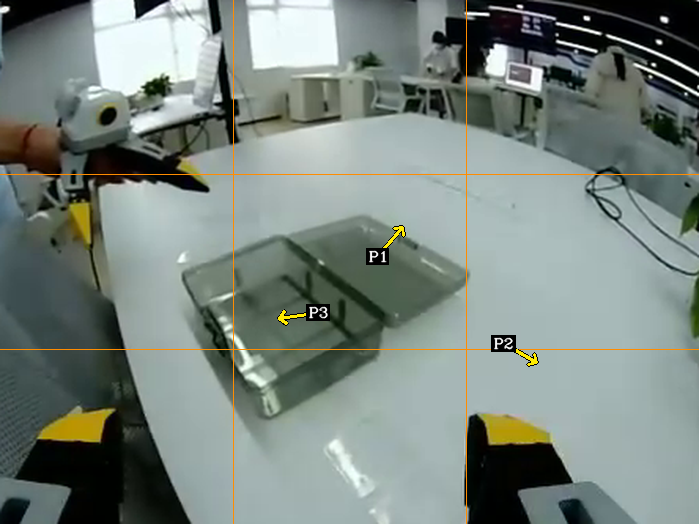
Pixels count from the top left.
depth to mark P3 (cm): 31
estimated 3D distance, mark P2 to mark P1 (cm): 26
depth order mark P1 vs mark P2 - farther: mark P1
